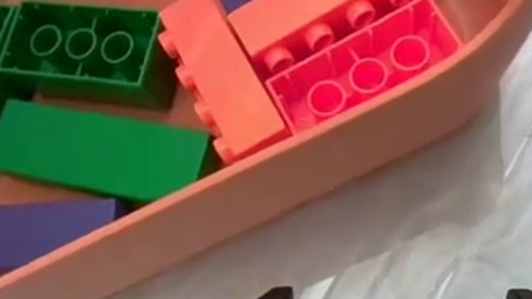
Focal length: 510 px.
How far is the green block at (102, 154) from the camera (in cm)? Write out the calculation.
Physical span ≈ 2.9 cm
Edges: (96, 192), (110, 116)
Span in the image = sqrt((110 - 96)^2 + (192 - 116)^2) = 77 px
Depth = focal length * physical span / span in the image = 510 * 2.9 / 77 = 19.2 cm
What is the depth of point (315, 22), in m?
0.17
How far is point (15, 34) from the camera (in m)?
0.20
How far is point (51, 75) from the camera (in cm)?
19.3
